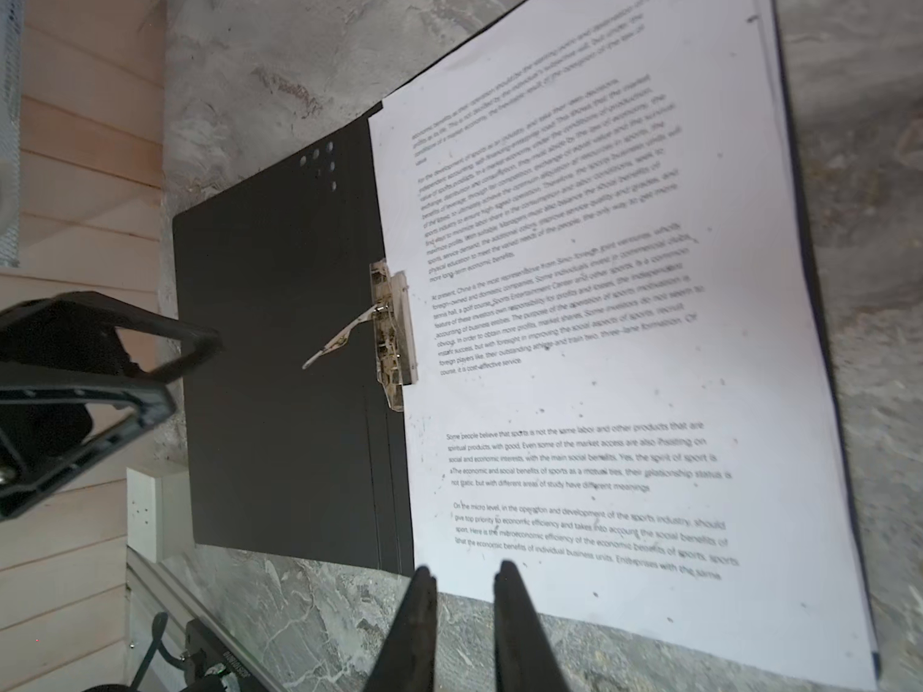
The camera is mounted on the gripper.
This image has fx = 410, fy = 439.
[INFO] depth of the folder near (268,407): 36.8 centimeters
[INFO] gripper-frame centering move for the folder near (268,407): 16.8 centimeters left and 11.8 centimeters down
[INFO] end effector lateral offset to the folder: 16.8 centimeters left
